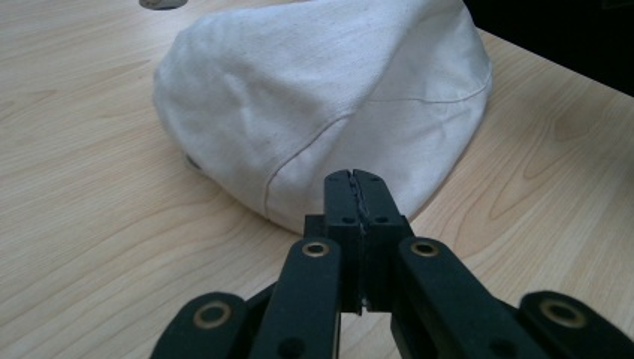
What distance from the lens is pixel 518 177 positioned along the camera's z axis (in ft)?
0.712

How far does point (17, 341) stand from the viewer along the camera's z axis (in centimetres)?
13.7

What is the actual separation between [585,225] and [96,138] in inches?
12.35

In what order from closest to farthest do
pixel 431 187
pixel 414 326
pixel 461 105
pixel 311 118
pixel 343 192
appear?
1. pixel 414 326
2. pixel 343 192
3. pixel 311 118
4. pixel 431 187
5. pixel 461 105

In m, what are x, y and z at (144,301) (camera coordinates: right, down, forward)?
(-0.081, 0.057, 0.151)

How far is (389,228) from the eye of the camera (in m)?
0.079

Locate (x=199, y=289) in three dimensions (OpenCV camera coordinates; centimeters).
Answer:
(-5.7, 5.3, 15.6)

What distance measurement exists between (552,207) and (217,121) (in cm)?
20.5

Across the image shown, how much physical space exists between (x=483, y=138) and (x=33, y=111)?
323mm

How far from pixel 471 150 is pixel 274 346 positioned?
0.221 metres

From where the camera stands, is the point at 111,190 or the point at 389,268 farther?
the point at 111,190

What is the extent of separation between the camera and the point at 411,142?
197mm

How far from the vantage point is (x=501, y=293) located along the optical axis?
165 mm

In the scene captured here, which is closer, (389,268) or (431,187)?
(389,268)

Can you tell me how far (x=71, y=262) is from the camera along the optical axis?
0.524 ft

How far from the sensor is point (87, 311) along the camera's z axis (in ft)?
0.478

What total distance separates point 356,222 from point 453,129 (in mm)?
166

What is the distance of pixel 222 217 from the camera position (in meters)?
0.182

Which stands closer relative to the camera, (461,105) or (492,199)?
(492,199)

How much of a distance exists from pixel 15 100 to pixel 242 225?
0.200 metres

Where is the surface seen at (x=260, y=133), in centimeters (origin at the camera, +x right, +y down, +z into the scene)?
(-2.5, -2.0, 14.1)

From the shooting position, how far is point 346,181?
10.6 cm

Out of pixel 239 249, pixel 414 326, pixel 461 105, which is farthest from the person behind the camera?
pixel 461 105
